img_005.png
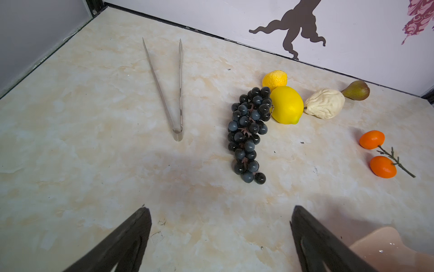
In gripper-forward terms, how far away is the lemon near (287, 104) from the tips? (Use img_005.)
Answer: 8.6 in ahead.
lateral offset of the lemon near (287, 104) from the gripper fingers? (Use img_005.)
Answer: Around 5.3 in right.
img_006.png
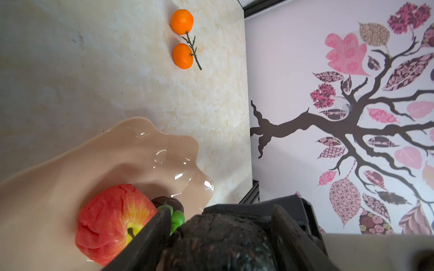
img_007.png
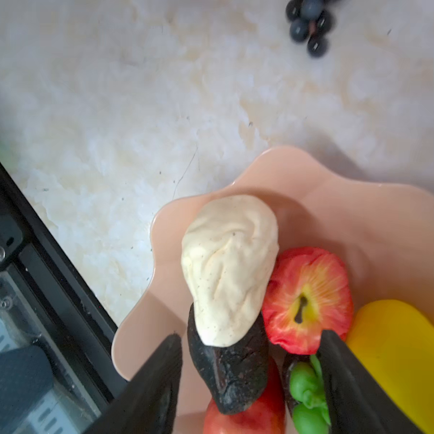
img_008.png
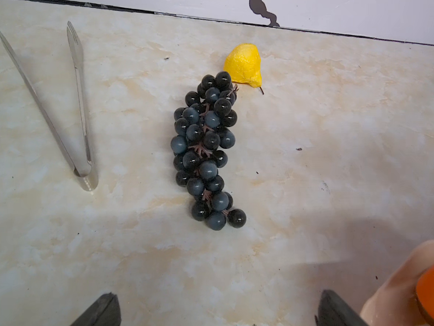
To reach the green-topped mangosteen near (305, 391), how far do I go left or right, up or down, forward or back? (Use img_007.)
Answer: 1.5 in right, 3.2 in down and 1.0 in forward in the hand's frame.
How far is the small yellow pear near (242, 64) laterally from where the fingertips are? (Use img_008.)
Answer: It comes to 1.6 in right.
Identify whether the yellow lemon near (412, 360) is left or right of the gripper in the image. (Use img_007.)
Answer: For the yellow lemon near (412, 360), it's right.
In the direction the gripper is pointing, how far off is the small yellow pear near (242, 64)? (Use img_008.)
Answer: 12.1 in ahead.
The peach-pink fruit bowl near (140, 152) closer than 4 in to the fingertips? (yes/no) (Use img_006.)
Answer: no
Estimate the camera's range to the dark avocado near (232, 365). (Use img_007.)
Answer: The camera is 5.9 in from the dark avocado near (232, 365).
